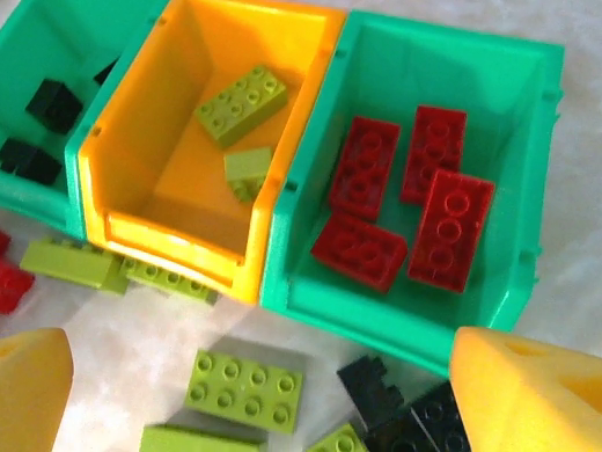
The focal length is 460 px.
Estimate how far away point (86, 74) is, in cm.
39.7
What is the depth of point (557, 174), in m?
0.29
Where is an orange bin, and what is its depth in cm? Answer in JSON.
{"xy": [162, 208], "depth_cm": 32.7}
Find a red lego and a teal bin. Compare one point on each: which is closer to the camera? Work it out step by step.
Red lego: pixel (453, 219), depth ≈ 25.6 cm
Teal bin: pixel (394, 64), depth ≈ 29.1 cm
Comparison: 25.6 < 29.1
Answer: red lego
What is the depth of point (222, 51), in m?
0.35
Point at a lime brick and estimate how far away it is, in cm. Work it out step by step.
Location: (234, 388)
Opposite edges: (191, 378), (298, 405)
Size in pixels = √((298 − 191)² + (405 − 378)²) = 110 px
Actual size ≈ 6.2 cm
Depth = focal length × actual size / size in pixels = 460 × 6.2 / 110 = 25.9 cm
